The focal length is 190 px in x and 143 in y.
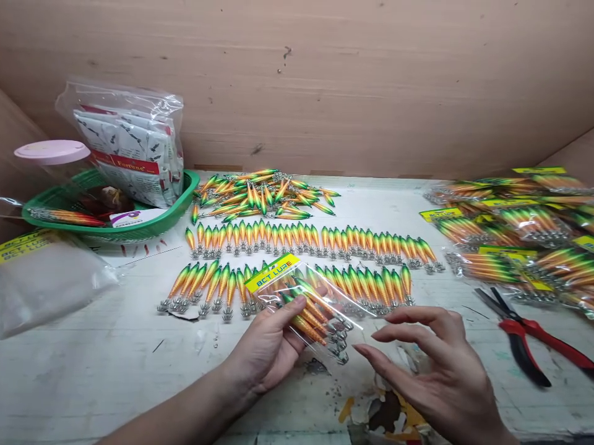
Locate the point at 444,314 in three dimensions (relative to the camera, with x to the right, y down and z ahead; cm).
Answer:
(13.7, 11.4, 19.9)

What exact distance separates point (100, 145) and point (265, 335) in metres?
0.492

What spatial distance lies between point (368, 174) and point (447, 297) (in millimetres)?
407

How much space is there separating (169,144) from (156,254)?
0.279 metres

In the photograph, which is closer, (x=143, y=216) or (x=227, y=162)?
(x=143, y=216)

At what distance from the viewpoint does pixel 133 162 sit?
339 millimetres

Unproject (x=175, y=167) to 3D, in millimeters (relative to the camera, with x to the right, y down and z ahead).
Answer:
(-258, -156, 385)

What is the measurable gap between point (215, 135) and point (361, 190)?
43.6 centimetres

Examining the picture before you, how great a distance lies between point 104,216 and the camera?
1.317ft

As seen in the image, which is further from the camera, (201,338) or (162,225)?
(162,225)

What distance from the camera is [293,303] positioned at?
0.231 metres

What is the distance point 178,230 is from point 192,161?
0.775 ft

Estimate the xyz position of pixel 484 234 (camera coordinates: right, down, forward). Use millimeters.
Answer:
(410, 34, 480)

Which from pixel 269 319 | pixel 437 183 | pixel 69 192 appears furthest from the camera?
pixel 437 183

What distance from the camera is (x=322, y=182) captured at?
0.566 metres

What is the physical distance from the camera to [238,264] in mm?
355

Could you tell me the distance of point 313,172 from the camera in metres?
0.539

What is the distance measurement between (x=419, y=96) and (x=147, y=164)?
53.1 cm

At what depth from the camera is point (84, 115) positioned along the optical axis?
29.0cm

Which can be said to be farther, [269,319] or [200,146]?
[200,146]

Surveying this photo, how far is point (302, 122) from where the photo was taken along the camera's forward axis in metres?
0.407

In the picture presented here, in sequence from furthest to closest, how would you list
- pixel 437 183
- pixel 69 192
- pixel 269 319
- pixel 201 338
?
1. pixel 437 183
2. pixel 69 192
3. pixel 201 338
4. pixel 269 319

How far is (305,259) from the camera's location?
1.258 feet
